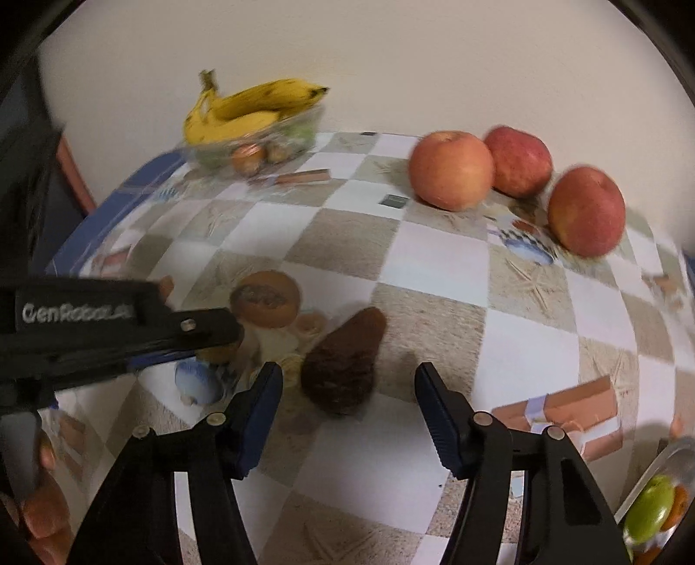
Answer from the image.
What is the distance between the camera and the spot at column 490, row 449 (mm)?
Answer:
The spot at column 490, row 449 sits about 60 millimetres away.
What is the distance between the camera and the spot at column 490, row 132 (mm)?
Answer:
The spot at column 490, row 132 sits about 188 millimetres away.
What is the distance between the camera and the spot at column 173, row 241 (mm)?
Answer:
The spot at column 173, row 241 sits about 214 millimetres away.
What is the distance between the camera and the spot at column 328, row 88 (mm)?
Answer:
The spot at column 328, row 88 sits about 272 millimetres away.
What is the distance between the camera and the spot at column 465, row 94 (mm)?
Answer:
The spot at column 465, row 94 sits about 220 millimetres away.
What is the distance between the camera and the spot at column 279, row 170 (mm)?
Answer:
The spot at column 279, row 170 sits about 271 millimetres away.
